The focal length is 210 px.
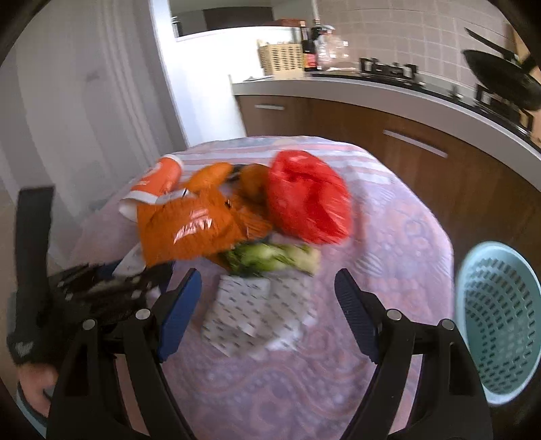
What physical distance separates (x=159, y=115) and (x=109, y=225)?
848mm

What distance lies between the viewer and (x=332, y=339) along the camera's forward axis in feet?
0.46

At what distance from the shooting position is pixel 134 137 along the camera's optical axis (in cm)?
85.4

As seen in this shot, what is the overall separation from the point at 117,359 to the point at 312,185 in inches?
10.77

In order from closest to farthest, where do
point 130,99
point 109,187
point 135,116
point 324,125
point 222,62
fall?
point 324,125, point 222,62, point 130,99, point 135,116, point 109,187

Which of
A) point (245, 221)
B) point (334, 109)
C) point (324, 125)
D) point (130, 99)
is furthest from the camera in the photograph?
point (130, 99)

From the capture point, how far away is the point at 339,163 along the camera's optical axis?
0.31 meters

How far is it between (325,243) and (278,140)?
0.27 metres

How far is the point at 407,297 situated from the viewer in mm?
150

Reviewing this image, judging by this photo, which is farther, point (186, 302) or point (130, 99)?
point (130, 99)

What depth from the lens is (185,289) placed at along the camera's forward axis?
0.308ft

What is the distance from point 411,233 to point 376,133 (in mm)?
291

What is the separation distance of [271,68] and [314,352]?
0.92 meters

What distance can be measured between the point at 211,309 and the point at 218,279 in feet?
0.11

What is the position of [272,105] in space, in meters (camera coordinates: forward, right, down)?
(0.614, 0.008, -0.380)

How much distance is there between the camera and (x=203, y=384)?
12.4cm

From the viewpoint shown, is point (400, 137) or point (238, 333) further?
point (400, 137)

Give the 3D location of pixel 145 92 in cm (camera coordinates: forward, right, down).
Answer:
(75.4, -62.3, -63.6)

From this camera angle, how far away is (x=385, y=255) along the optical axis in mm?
184

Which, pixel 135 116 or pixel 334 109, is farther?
pixel 135 116

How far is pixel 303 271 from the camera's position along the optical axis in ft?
0.62

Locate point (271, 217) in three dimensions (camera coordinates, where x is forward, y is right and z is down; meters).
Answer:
(0.221, 0.001, -0.004)

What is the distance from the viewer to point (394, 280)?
0.540ft
